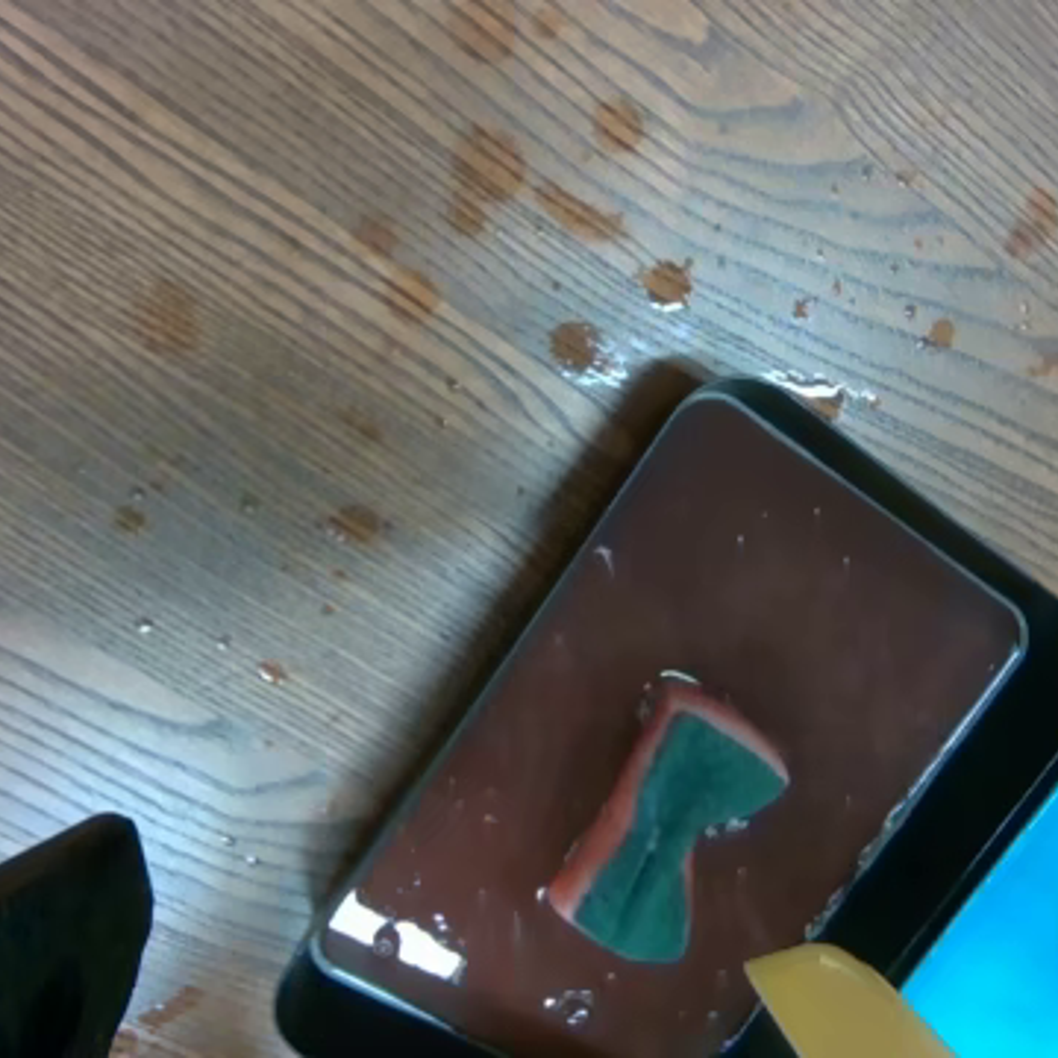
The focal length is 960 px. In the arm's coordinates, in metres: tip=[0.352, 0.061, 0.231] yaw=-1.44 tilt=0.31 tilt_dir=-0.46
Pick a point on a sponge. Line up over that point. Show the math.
Sponge: pixel (703, 774)
Where the gripper would land: (486, 493)
Gap right in the image ~ 0.071 m
Gap up in the image ~ -0.095 m
Image right, in the arm's axes = (cos(yaw), sin(yaw)) = (cos(-1.44), sin(-1.44)) = (0.130, -0.991)
Image up, in the arm's axes = (-sin(yaw), cos(yaw)) = (0.991, 0.130)
Move = gap right * image right + gap up * image up = 0.071 * (0.130, -0.991) + (-0.095) * (0.991, 0.130) = (-0.085, -0.083) m
Target = tip + move = (0.352, 0.061) + (-0.085, -0.083) = (0.267, -0.022) m
Length of the move = sqrt((-0.085)**2 + (-0.083)**2) = 0.119 m
Lined up before moving (within 0.02 m)? 0.119 >= 0.02, so no
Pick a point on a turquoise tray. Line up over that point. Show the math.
Turquoise tray: pixel (991, 988)
Where the gripper would land: (486, 493)
Gap right in the image ~ 0.208 m
Gap up in the image ~ -0.215 m
Image right, in the arm's axes = (cos(yaw), sin(yaw)) = (cos(-1.44), sin(-1.44)) = (0.130, -0.991)
Image up, in the arm's axes = (-sin(yaw), cos(yaw)) = (0.991, 0.130)
Move = gap right * image right + gap up * image up = 0.208 * (0.130, -0.991) + (-0.215) * (0.991, 0.130) = (-0.186, -0.234) m
Target = tip + move = (0.352, 0.061) + (-0.186, -0.234) = (0.166, -0.173) m
Length of the move = sqrt((-0.186)**2 + (-0.234)**2) = 0.299 m
Lined up before moving (within 0.02 m)? 0.299 >= 0.02, so no
